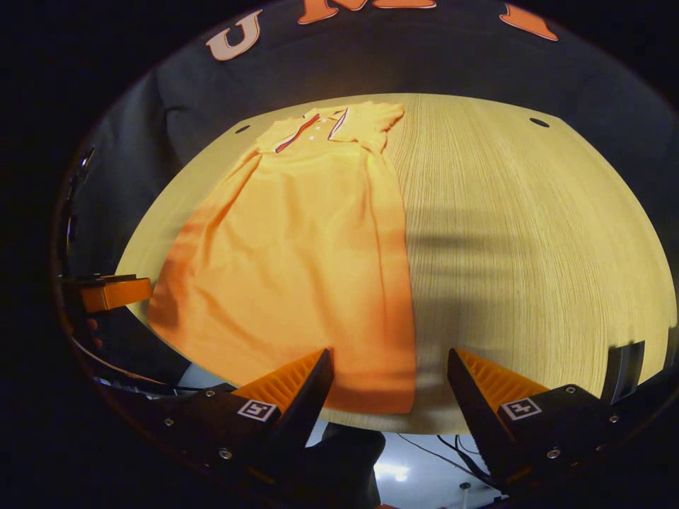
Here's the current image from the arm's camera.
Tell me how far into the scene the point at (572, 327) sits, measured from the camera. Roughly 0.096 meters
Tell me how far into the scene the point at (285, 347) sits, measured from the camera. Roughly 0.152 meters
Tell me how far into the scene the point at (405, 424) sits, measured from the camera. Roughly 0.105 meters
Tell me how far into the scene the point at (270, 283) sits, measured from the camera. Roughly 0.184 meters
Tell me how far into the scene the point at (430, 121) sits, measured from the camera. Roughly 0.312 meters
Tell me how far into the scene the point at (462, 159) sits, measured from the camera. Roughly 0.229 meters
